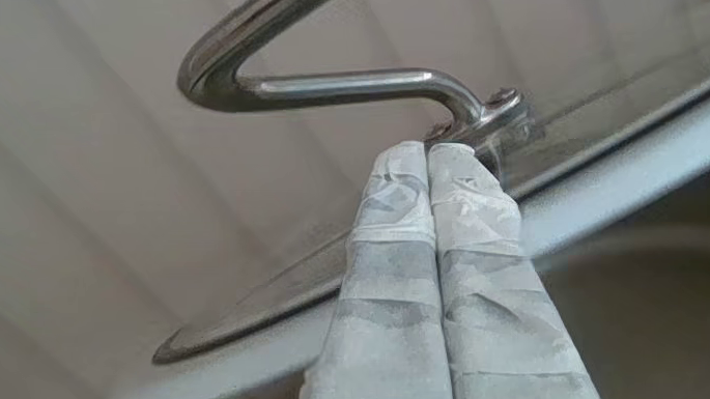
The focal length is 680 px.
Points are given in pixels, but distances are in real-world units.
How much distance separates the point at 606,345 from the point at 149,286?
30.0 centimetres

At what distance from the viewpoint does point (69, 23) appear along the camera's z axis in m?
0.378

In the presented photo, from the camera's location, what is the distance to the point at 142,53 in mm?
398

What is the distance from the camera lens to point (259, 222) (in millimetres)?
467

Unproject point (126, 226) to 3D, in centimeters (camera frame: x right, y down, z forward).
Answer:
(-14.4, 1.7, 43.4)

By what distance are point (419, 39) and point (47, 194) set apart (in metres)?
0.255

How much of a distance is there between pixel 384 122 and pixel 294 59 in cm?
8.0

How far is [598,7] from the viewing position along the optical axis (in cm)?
49.7

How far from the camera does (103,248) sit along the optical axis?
43.4cm

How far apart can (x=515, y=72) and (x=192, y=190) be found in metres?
0.245

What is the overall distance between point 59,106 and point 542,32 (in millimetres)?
327

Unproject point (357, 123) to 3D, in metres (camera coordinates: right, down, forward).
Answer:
(0.002, -0.052, 0.464)

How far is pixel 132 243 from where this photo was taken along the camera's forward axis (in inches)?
17.29

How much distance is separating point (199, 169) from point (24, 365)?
0.173 metres

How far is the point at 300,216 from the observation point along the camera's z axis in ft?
1.561

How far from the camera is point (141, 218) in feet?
1.428

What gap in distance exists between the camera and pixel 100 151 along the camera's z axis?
410 millimetres

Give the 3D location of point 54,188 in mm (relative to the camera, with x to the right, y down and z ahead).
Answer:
(-179, -7, 409)
